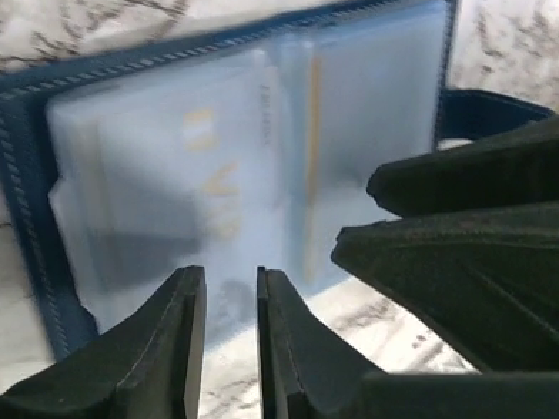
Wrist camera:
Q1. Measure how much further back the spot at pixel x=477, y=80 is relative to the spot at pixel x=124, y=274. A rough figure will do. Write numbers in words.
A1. Eighty-four millimetres.

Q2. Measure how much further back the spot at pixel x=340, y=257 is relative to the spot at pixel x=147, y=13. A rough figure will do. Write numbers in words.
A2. Twenty-nine millimetres.

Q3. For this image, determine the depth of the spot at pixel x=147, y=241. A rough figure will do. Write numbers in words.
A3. One hundred forty-seven millimetres.

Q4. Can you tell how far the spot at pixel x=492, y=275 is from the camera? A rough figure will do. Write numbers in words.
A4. One hundred forty millimetres.

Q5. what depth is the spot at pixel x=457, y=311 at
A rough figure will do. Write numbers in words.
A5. One hundred fifty-two millimetres.

